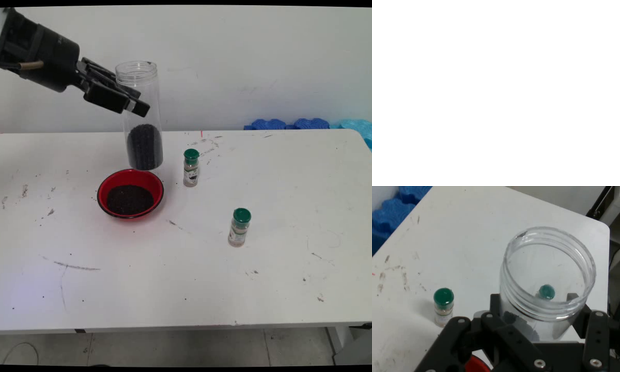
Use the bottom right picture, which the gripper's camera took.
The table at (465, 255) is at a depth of 619 mm.
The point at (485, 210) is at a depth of 729 mm.
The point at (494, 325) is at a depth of 134 mm.
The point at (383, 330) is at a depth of 482 mm.
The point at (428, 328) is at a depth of 499 mm.
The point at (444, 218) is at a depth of 682 mm.
